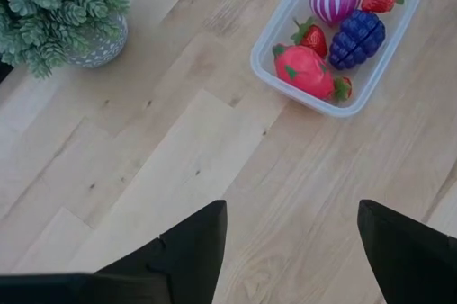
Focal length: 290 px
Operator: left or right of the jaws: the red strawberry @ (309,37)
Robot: right
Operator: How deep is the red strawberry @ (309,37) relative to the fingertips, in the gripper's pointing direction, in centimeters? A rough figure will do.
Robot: about 24 cm
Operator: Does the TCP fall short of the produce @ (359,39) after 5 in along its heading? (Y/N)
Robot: Y
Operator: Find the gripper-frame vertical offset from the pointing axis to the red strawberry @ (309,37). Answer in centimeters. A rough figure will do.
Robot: up by 8 cm
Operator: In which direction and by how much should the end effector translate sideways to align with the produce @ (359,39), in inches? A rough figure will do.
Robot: right by 3 in
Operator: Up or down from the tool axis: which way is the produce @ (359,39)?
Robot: up
